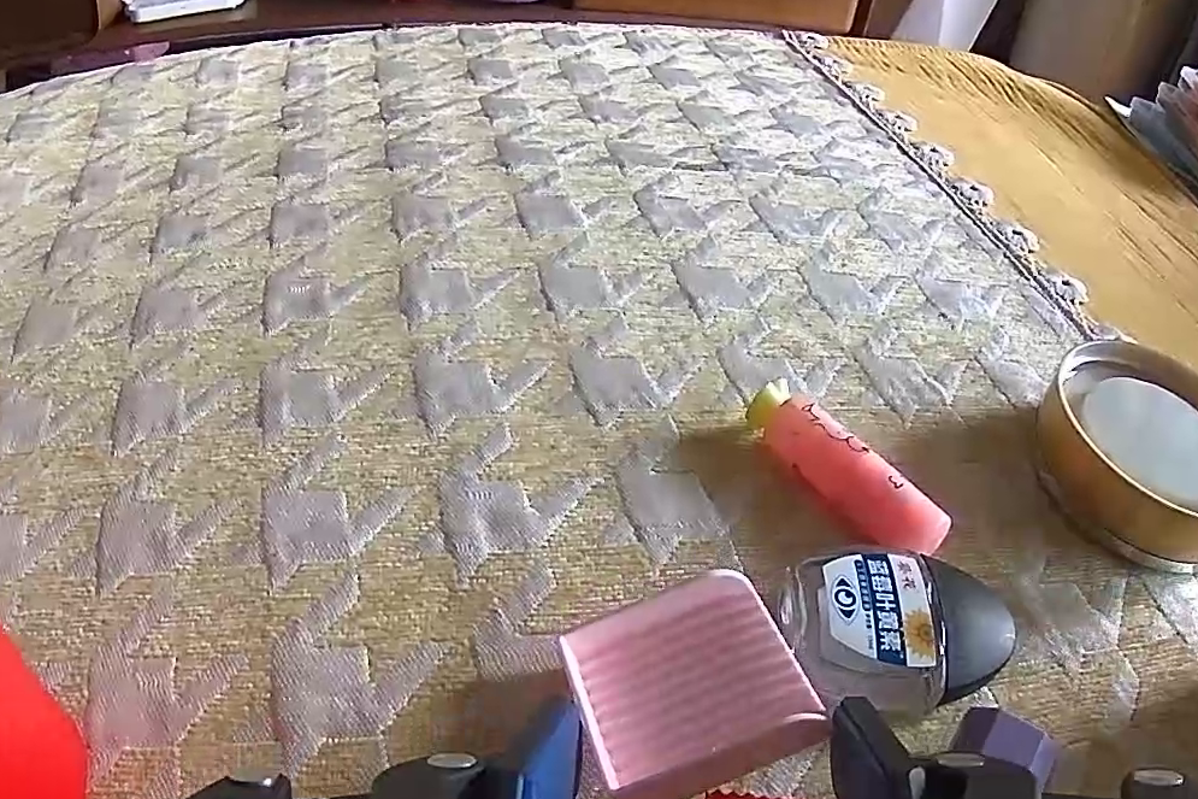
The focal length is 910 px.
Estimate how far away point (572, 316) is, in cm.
26.0
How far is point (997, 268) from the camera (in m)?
0.324
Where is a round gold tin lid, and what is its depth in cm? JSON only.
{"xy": [1150, 453], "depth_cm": 23.3}
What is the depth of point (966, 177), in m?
0.379
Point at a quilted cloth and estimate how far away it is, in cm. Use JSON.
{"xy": [355, 278], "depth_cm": 25.6}
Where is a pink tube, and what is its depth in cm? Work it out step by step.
Location: (849, 465)
Edge pixels: (754, 397), (935, 552)
Size in the image = √((935 - 754)² + (552 - 397)²) = 238 px
Real size ≈ 6.0 cm
Distance = focal length × real size / size in the image = 910 × 6.0 / 238 = 22.9 cm
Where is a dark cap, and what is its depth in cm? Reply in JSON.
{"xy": [974, 632], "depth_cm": 18.8}
